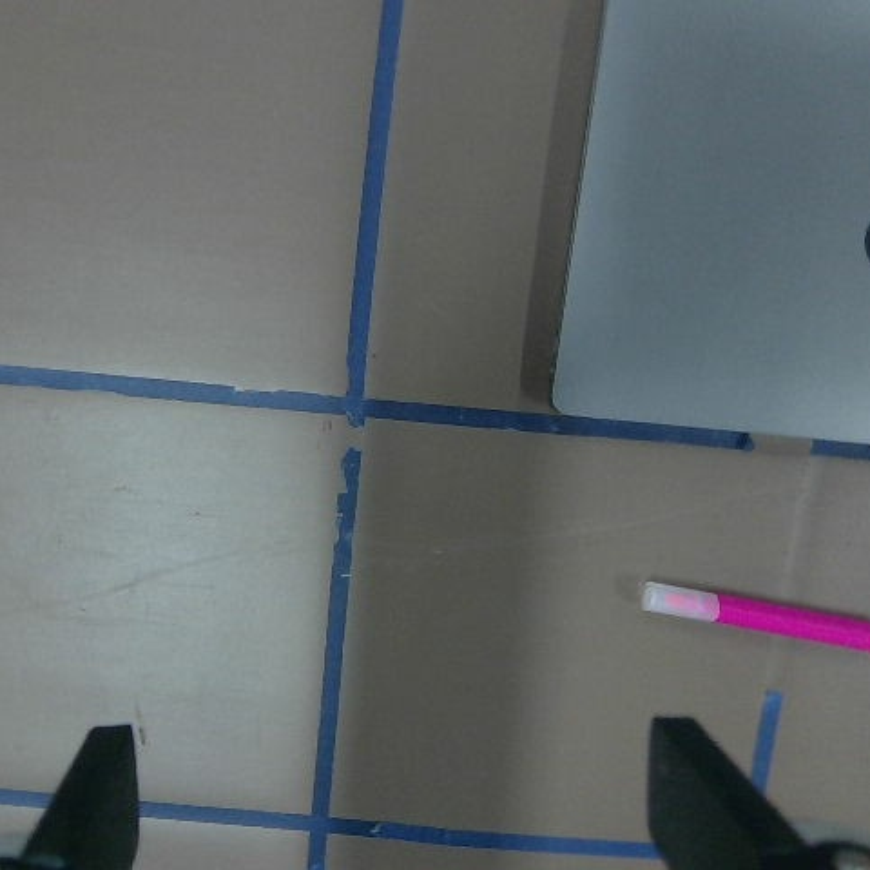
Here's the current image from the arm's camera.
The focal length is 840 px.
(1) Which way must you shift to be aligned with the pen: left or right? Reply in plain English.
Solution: I'm going with right.
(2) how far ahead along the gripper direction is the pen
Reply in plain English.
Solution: About 274 millimetres, forward only.
